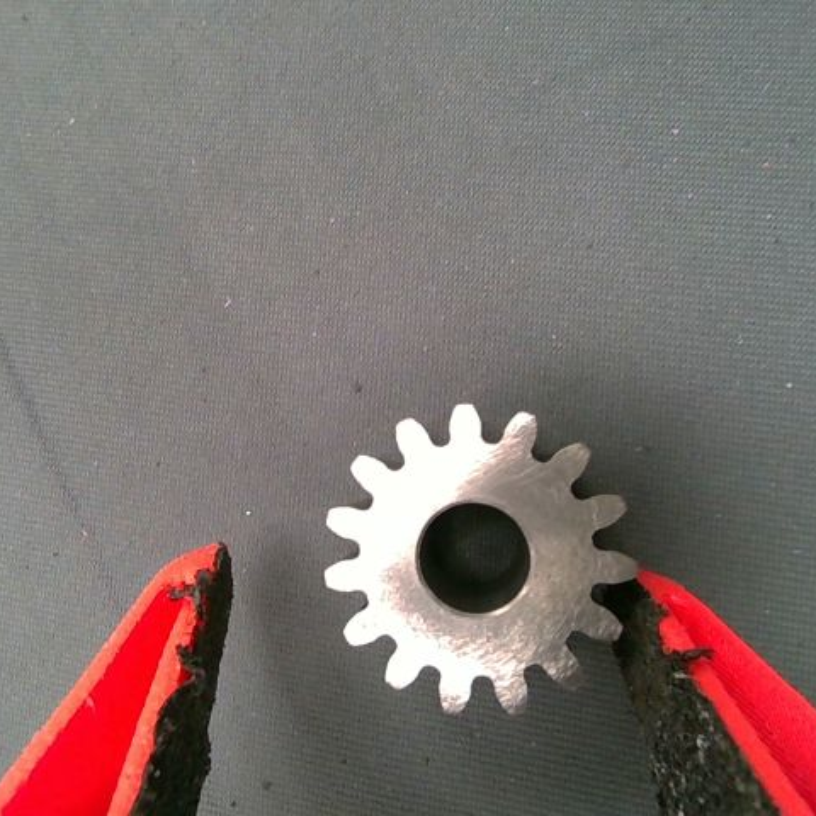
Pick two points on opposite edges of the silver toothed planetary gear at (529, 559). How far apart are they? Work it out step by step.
True span ≈ 3.6 cm
Edge pixels: (358, 555), (635, 562)
Span in pixels = sqrt((635 - 358)^2 + (562 - 555)^2) = 277 px
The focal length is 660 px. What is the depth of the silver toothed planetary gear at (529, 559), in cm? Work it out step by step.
Distance = focal length * true span / span in pixels = 660 * 3.6 / 277 = 8.6 cm
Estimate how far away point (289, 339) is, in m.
0.121
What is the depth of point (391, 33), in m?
0.122
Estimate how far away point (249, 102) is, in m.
0.126
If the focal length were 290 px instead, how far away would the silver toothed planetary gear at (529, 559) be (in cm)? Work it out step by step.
Distance = focal length * true span / span in pixels = 290 * 3.6 / 277 = 3.8 cm
